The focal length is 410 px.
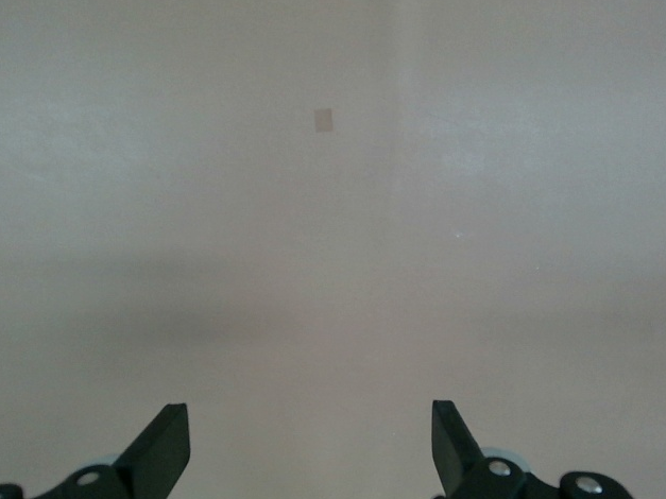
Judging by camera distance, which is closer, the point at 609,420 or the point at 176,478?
the point at 176,478

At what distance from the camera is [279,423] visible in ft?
2.03

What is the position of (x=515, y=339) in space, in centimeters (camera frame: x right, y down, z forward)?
(27.3, 13.4, 60.6)

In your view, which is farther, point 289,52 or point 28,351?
point 28,351

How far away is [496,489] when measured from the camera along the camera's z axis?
9.5 centimetres

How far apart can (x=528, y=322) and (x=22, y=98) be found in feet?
2.50

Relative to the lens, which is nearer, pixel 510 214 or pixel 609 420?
pixel 510 214

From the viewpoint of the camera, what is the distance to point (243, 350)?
23.63 inches

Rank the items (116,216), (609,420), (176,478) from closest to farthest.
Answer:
1. (176,478)
2. (116,216)
3. (609,420)

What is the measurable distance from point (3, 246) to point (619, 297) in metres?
0.89

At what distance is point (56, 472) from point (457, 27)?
0.86 metres

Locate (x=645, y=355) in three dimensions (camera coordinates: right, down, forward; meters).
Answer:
(0.477, 0.161, 0.614)

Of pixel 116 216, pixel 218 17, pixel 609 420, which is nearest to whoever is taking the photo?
pixel 218 17

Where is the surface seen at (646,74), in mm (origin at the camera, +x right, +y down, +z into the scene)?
(429, -239, 556)

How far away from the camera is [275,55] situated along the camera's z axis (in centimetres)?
54.2

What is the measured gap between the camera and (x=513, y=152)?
0.57 metres

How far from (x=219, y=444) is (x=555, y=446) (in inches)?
20.55

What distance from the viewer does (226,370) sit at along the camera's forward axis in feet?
1.98

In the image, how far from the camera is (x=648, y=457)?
639mm

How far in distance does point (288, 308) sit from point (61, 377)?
0.35 metres

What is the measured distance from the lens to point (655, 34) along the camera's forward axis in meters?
0.55

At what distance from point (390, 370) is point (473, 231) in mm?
235

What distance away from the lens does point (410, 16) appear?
53.9cm
